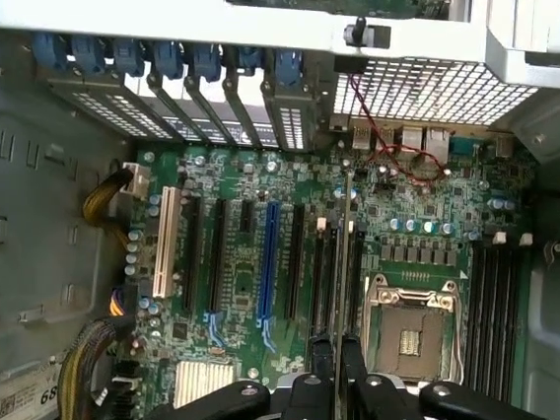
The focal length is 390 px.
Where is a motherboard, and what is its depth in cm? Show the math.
Location: (236, 250)
Endpoints: (126, 282), (471, 271)
Apparent size = sqrt((471 - 126)**2 + (282 - 271)**2) = 345 px
Physical size ~ 27.5 cm
Depth = focal length * physical size / apparent size = 390 * 27.5 / 345 = 31.1 cm
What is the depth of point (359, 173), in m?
0.29
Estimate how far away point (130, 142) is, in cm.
30.9
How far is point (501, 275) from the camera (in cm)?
30.1
